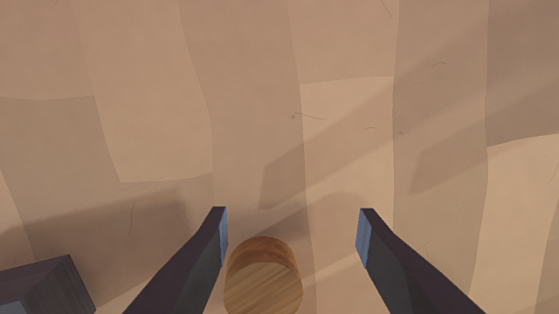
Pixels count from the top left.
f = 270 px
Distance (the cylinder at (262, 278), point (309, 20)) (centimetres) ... 13.4
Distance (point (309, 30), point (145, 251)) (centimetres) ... 15.2
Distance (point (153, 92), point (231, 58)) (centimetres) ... 4.3
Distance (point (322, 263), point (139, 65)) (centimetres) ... 15.3
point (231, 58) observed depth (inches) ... 5.4
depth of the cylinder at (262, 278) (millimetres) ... 142
